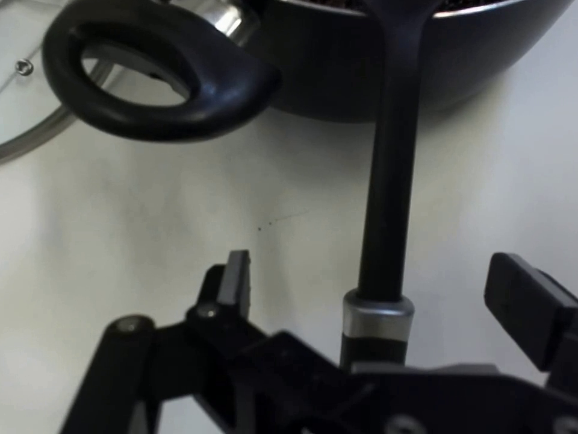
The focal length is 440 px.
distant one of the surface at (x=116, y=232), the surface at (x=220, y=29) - The surface at (x=116, y=232)
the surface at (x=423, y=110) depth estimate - 0.241 meters
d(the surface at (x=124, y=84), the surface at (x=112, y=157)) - 0.049 meters
